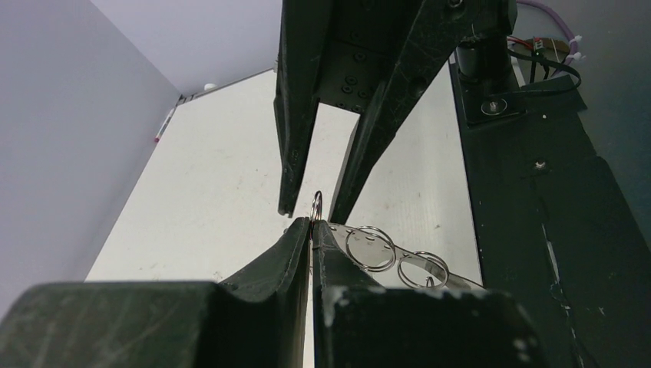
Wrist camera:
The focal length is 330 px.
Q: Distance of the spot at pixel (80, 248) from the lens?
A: Roughly 68.2 centimeters from the viewpoint.
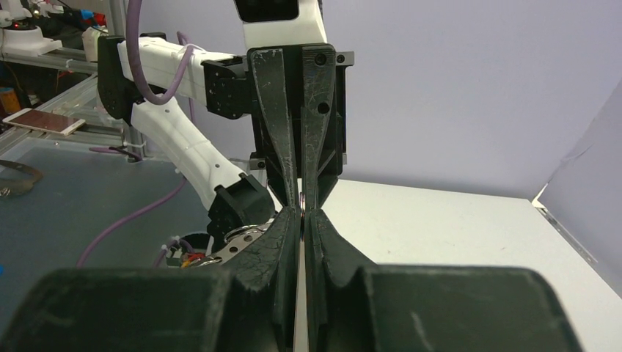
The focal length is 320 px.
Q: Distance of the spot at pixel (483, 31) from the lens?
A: Roughly 61.5 centimeters from the viewpoint.
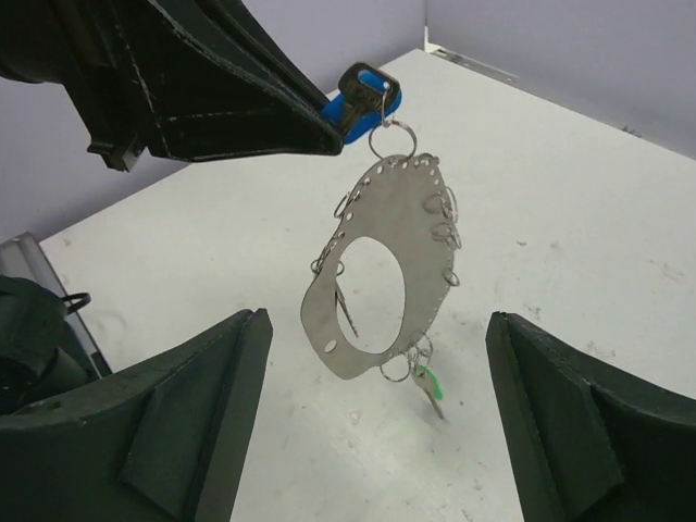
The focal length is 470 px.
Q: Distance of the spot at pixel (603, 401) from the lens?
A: Roughly 7.3 centimeters from the viewpoint.
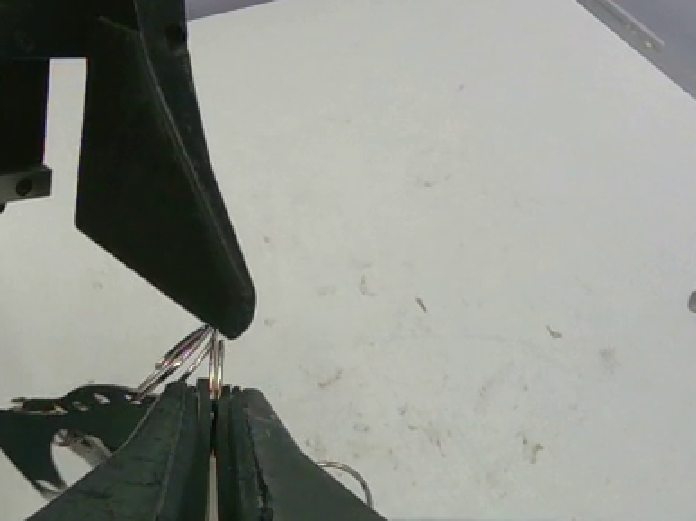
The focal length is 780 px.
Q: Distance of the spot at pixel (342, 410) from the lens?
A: Roughly 50.4 centimeters from the viewpoint.
